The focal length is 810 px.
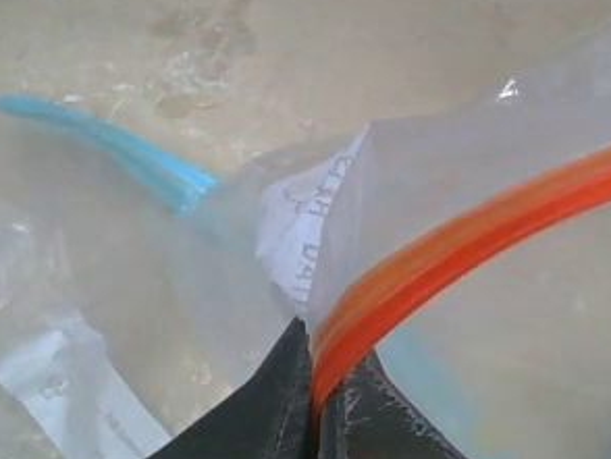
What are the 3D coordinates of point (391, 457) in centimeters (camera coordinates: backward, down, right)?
(-8.2, 2.3, 0.9)

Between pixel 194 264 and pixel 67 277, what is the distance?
0.052 metres

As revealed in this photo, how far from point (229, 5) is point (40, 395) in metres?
0.188

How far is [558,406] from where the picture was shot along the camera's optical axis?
368 millimetres

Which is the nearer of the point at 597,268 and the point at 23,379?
the point at 23,379

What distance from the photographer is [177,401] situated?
0.346 metres

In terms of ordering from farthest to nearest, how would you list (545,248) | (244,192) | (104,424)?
1. (545,248)
2. (244,192)
3. (104,424)

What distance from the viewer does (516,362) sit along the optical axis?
368 mm

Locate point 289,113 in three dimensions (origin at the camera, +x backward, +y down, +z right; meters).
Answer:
(-0.371, -0.053, -0.007)

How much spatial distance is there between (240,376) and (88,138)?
122 millimetres

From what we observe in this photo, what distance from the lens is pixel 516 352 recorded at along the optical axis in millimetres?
369

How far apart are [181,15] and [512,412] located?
235 millimetres

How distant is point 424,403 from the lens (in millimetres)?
361

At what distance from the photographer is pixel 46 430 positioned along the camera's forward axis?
33.2cm

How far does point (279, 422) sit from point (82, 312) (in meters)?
0.265

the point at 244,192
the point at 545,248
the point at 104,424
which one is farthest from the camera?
the point at 545,248

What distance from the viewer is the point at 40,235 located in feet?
1.144

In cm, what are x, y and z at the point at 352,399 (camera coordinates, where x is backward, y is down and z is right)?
(-10.0, 2.1, 0.6)

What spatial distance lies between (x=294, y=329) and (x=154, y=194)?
0.770ft

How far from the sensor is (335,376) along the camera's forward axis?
110 millimetres

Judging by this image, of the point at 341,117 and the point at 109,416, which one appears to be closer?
the point at 109,416

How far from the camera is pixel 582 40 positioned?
394mm

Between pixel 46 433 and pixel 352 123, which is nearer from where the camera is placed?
pixel 46 433
